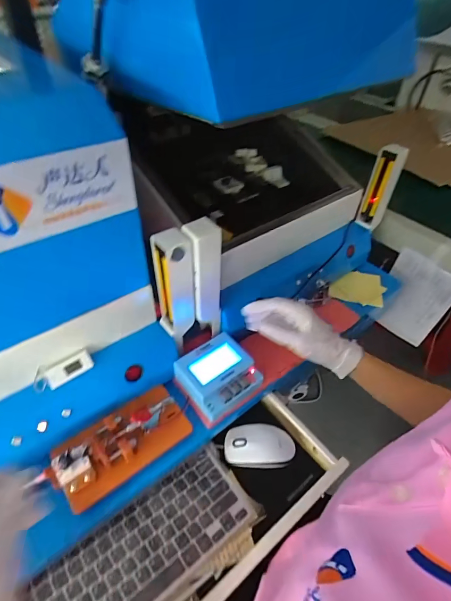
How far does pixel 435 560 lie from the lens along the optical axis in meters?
0.132

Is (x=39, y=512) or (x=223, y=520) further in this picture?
(x=223, y=520)

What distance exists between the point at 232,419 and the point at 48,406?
0.255 metres

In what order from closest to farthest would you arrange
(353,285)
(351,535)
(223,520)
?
(351,535) < (223,520) < (353,285)

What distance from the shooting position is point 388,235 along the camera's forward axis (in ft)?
2.445

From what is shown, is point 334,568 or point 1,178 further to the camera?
point 1,178

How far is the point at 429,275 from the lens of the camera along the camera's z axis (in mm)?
729

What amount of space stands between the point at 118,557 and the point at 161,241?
39.9 centimetres

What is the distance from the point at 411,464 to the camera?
25.4 cm

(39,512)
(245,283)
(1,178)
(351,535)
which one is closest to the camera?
(351,535)

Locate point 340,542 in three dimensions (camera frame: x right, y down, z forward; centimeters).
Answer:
(7.6, 16.0, 22.6)

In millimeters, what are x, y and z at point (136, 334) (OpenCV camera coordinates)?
(-132, 51, 509)

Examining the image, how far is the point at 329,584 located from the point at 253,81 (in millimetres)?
478

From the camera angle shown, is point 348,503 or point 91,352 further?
point 91,352

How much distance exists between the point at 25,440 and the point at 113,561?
187 millimetres

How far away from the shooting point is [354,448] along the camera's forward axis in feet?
2.672

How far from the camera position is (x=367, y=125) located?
113.6cm

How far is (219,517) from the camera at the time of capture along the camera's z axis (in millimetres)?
468

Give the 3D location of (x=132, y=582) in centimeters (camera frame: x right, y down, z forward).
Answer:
(-11.4, 34.4, 41.7)

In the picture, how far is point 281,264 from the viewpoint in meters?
0.625

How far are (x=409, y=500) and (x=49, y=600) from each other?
0.429 metres

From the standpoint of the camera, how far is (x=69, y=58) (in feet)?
1.994

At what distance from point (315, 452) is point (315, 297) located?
271mm
